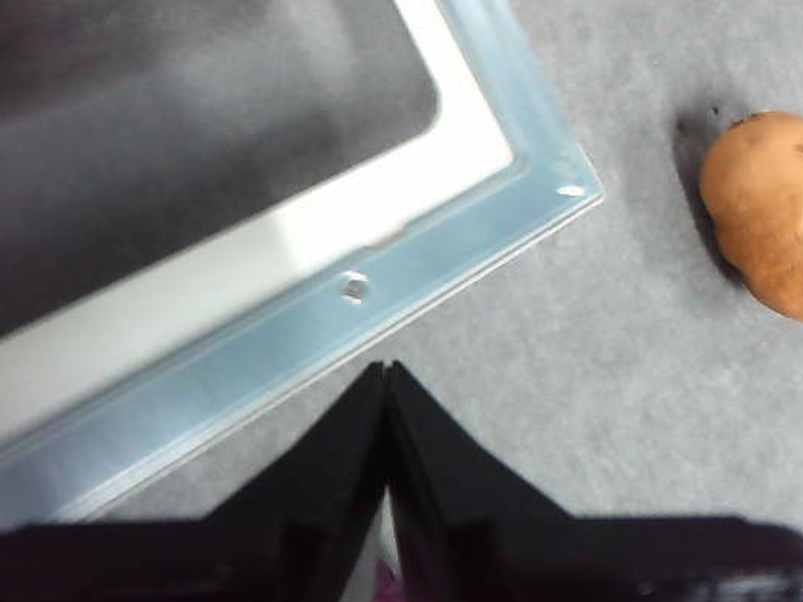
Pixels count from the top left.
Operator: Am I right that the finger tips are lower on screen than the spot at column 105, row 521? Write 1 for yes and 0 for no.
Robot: 0
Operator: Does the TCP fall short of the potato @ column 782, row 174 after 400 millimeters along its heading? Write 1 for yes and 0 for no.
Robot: 0
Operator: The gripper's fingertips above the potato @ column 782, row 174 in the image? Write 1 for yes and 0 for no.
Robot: 0
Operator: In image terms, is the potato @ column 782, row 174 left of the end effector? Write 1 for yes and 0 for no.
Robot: 0
